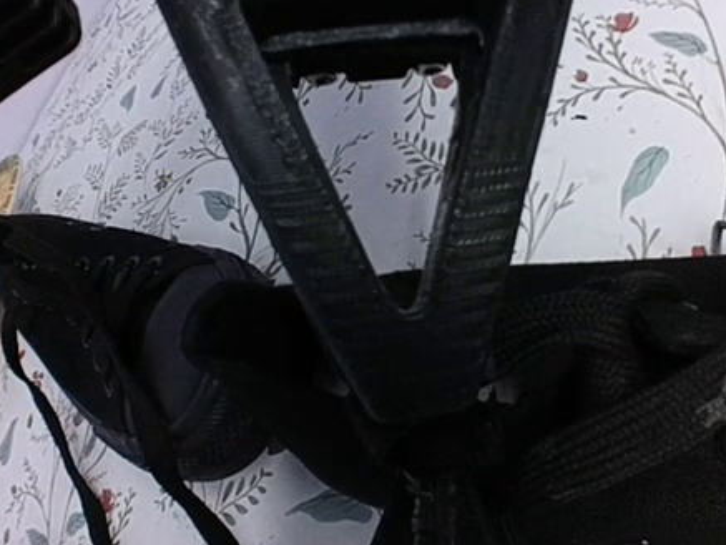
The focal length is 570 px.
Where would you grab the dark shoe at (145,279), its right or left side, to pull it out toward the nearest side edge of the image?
Left
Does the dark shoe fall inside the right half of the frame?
No
